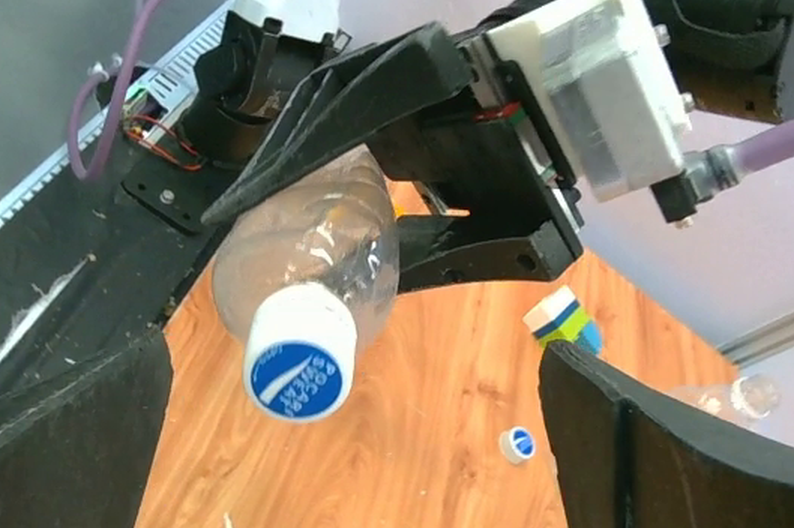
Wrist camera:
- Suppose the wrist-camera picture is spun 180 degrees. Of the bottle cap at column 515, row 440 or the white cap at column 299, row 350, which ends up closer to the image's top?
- the bottle cap
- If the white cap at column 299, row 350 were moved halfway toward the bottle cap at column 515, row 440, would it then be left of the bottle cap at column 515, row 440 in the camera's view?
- yes
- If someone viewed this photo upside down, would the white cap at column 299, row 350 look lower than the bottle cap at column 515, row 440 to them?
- yes
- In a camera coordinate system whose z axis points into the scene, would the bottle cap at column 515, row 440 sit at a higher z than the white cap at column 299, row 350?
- yes
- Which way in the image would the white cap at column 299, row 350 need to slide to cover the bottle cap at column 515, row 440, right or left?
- right
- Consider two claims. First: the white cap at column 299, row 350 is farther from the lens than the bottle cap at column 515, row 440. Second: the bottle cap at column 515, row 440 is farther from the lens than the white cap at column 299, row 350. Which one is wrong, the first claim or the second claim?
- the first claim
